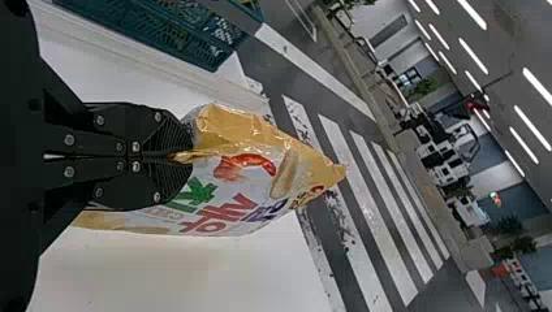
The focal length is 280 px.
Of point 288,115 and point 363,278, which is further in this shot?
point 288,115

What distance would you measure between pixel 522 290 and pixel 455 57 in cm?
919.9

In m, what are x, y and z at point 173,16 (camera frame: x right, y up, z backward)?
(-0.179, 0.233, -0.471)

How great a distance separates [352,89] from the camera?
6184 millimetres

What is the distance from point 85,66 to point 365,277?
2429 mm

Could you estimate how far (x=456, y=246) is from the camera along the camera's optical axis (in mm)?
5570

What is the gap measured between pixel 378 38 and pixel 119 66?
14553mm

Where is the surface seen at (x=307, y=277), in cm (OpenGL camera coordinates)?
(5.0, -22.5, -51.5)

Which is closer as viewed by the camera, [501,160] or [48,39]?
[48,39]

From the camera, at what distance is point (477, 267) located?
204.84 inches

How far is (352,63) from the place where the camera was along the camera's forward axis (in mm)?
7085

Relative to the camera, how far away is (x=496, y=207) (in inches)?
461.86

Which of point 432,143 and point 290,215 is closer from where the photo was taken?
point 290,215

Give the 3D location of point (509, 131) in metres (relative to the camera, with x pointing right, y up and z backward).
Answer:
(7.317, 0.733, -8.942)

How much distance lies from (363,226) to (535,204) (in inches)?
488.12

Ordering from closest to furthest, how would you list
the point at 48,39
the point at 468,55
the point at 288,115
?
the point at 48,39 < the point at 288,115 < the point at 468,55

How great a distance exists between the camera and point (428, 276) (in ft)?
11.817

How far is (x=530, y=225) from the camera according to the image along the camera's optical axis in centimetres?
1106.1

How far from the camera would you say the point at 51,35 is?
366mm

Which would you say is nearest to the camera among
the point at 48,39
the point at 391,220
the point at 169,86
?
the point at 48,39

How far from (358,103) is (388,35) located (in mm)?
8991

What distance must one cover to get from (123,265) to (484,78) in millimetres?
10016

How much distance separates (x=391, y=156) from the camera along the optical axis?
5730 mm
